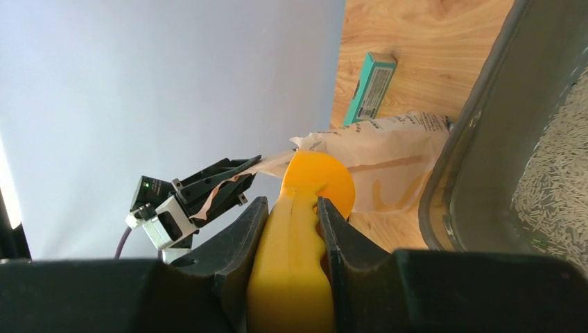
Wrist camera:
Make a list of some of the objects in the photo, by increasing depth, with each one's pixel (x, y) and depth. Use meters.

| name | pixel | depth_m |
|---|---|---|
| gray litter box | [540, 50] | 0.249 |
| teal box | [378, 69] | 0.556 |

